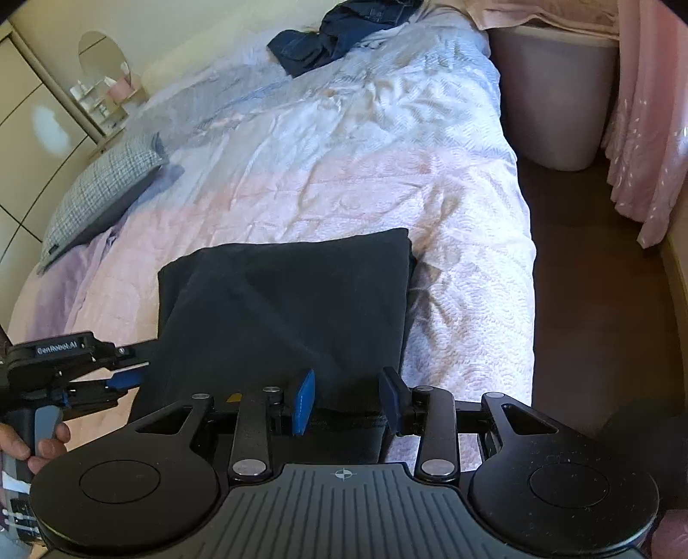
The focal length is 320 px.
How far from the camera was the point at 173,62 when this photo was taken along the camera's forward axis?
3.302ft

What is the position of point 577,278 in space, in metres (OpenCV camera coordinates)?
(0.679, -0.066, 0.754)

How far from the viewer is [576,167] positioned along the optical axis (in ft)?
2.825

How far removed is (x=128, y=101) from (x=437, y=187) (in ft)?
6.277

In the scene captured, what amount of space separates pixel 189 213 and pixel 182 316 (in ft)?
1.084

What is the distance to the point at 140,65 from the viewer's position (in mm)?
1103

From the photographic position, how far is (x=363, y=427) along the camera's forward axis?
0.597 feet

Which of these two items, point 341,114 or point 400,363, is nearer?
point 400,363

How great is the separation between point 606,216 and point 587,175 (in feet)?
0.644

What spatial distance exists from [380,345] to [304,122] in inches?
16.89

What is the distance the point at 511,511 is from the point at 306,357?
176 millimetres

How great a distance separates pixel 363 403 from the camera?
18.9 cm

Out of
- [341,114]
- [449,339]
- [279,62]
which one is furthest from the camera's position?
[279,62]

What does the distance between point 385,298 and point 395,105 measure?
339 mm

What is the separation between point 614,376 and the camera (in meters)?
0.600

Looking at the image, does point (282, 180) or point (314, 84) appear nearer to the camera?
point (282, 180)

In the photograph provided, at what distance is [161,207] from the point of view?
0.564 m

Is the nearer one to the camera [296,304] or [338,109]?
[296,304]

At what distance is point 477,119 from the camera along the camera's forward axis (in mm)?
340

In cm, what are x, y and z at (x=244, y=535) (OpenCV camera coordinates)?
(-1.6, 3.8, 4.1)

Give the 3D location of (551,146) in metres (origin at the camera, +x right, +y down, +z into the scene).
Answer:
(0.714, -0.530, 0.840)

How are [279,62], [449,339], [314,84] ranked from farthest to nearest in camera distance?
[279,62] → [314,84] → [449,339]

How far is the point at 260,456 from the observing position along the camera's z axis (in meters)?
0.063
